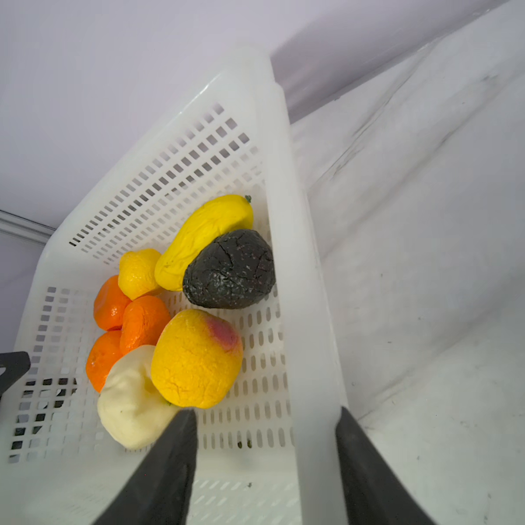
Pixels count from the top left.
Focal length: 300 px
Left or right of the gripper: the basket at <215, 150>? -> Left.
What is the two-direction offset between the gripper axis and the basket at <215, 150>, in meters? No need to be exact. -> 0.03 meters to the left, 0.05 meters up.
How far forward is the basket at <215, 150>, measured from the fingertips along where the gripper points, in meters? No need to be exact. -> About 0.18 meters.
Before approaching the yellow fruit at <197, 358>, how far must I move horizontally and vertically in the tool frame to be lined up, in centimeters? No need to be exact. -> 4 centimeters to the left, 6 centimeters down.
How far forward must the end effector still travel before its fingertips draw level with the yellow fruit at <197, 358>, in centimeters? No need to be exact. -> About 8 centimeters.
